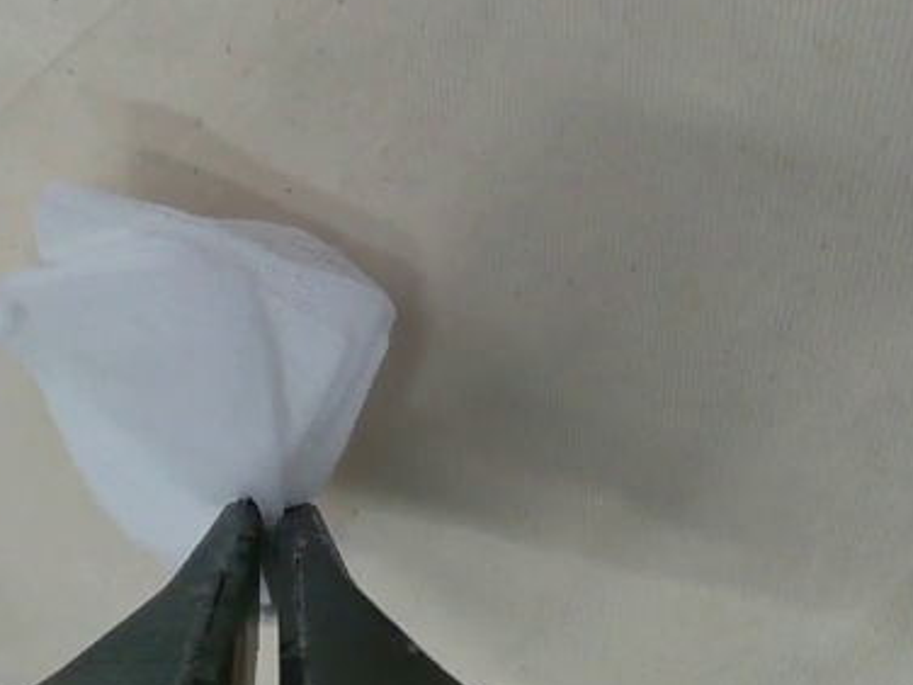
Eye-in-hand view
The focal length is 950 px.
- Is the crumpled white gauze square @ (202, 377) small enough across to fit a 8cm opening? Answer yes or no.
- Yes.
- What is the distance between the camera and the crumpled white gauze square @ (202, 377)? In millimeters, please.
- 139mm.
